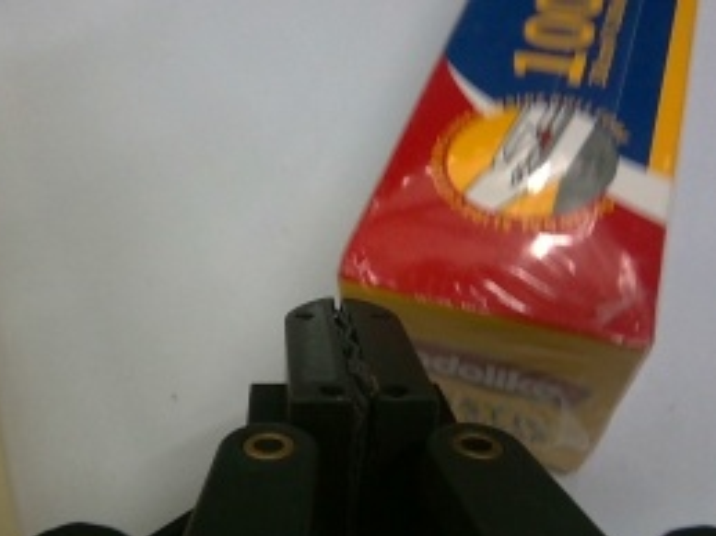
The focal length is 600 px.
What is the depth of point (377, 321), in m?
0.108
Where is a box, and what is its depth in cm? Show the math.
Location: (507, 241)
Edges: (408, 129), (661, 253)
Span in the image = √((661 - 408)² + (253 - 129)²) = 282 px
Physical span ≈ 5.3 cm
Distance = focal length · physical span / span in the image = 600 · 5.3 / 282 = 11.3 cm
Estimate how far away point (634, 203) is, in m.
0.106
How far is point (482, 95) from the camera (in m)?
0.127
